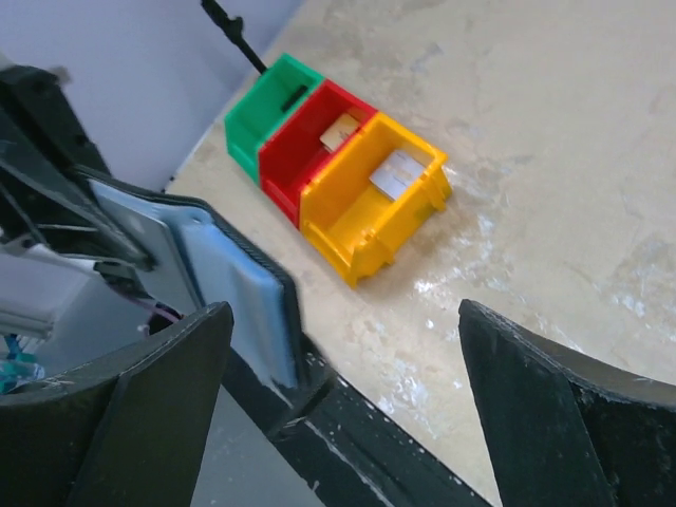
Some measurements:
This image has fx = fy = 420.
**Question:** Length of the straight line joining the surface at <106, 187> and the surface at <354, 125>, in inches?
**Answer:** The distance is about 16.6 inches.

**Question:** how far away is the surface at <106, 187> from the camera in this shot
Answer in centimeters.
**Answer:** That's 22.0 centimeters.

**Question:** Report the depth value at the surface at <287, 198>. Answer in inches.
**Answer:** 22.1 inches or so.

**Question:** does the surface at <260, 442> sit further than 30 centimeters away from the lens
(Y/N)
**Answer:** Y

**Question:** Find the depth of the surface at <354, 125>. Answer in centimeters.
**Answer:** 58.7 centimeters or so.

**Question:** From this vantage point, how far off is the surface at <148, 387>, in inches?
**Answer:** 3.5 inches.

